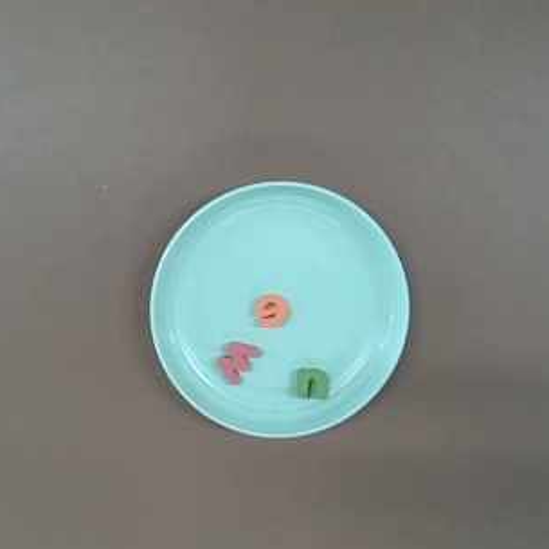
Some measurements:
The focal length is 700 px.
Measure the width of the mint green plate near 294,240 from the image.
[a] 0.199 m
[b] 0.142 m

[a]

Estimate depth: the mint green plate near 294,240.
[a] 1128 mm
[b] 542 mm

[b]

